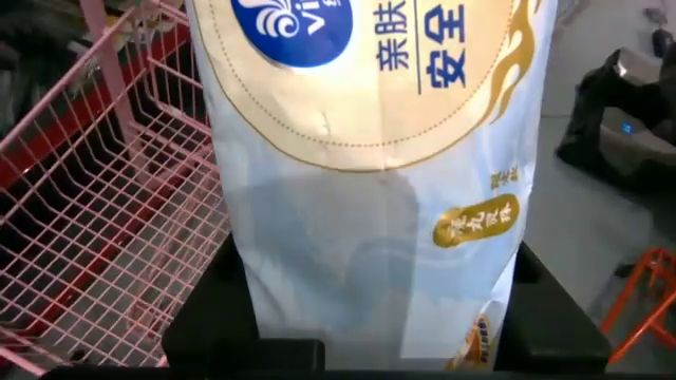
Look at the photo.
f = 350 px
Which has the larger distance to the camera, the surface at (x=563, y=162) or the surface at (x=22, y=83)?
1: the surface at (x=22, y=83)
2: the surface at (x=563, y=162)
2
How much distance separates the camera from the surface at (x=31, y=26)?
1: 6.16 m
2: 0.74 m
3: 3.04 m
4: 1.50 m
2
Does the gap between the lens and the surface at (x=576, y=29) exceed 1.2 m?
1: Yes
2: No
1
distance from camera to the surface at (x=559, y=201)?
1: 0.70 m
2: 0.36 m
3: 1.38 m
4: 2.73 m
3
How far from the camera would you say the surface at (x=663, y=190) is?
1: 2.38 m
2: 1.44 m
2
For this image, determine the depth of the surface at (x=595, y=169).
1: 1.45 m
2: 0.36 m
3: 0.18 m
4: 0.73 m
1
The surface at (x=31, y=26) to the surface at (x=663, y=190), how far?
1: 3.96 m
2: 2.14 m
2
